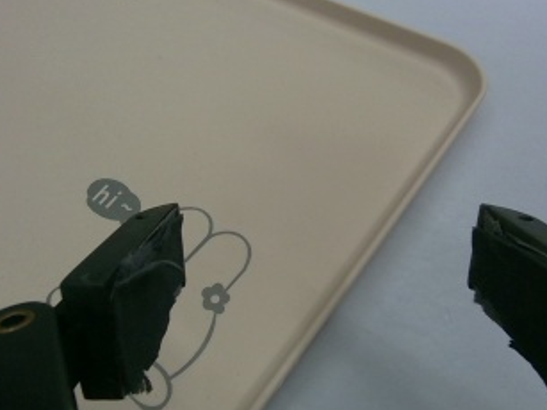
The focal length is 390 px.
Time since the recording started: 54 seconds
(1) Find the depth of pixel 241,214. (in cm) Use a full sentence.
Solution: The distance between the lens and pixel 241,214 is 17.9 centimetres.
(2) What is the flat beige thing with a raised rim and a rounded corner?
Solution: A tray
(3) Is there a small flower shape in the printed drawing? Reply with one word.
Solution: Yes
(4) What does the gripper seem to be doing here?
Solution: It seems to be reaching with open jaws toward the edge of a beige tray, perhaps to grasp it.
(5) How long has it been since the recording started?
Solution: It has been 54 seconds since the recording started.
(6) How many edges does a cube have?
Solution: Twelve edges
